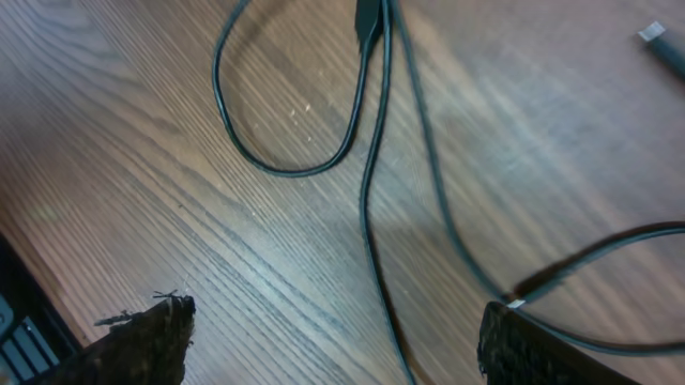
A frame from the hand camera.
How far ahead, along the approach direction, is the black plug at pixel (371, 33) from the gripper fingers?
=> The black plug at pixel (371, 33) is 15.1 centimetres ahead.
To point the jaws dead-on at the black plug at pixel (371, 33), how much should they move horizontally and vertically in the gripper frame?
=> In the gripper's own frame, pointing the fingers straight at the black plug at pixel (371, 33) calls for a shift of 1.8 centimetres to the right and 7.1 centimetres up.
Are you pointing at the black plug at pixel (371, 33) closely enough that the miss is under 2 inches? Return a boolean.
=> False
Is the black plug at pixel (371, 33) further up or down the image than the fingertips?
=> The black plug at pixel (371, 33) is further up in the image.
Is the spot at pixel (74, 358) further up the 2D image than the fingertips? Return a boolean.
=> False.
